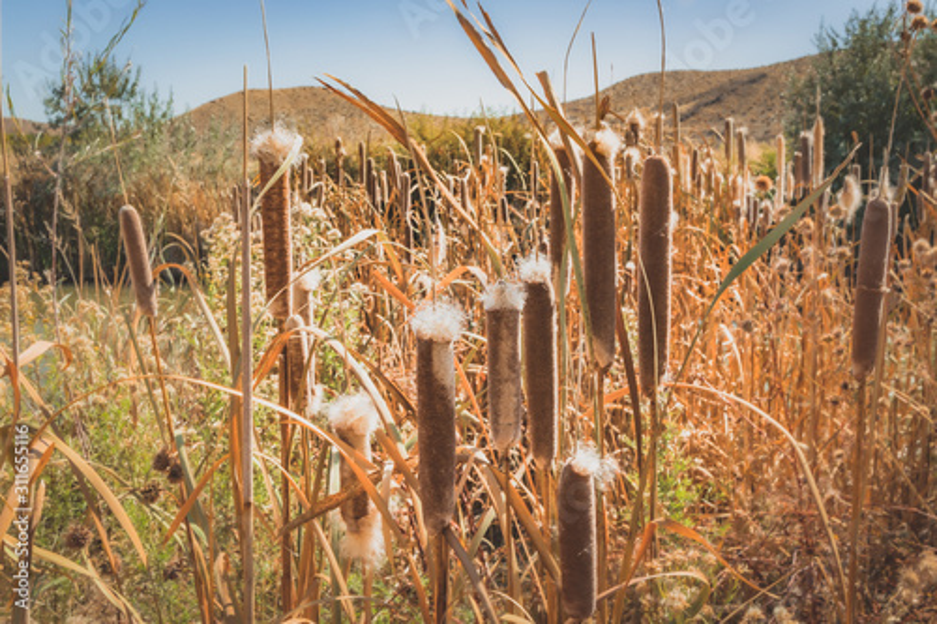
### 100 cm: is the fluffy cattail seed at (600, 244) farther than that from the camera? (Y/N)
N

### What's the camera depth reading for the brown seed pod at (654, 272)? Answer in centimetres.
79.3 cm

### What distance separates the dry reed stalk at (864, 362) from the camera? Answer in centimetres.
91.0 cm

### Estimate, in the real 3D scene, the distance from pixel (503, 340) to pixel (668, 488). Answer in centimetres.
72.1 cm

### What depth would a depth sensor at the camera report for pixel (503, 340)? Answer in centimetres.
66.6 cm

### From where the camera stands, is pixel (668, 488) or pixel (654, 302) closer?
Pixel (654, 302)

### What's the distance to pixel (274, 225) from the camera position? Answer in centimetres.
75.8 cm

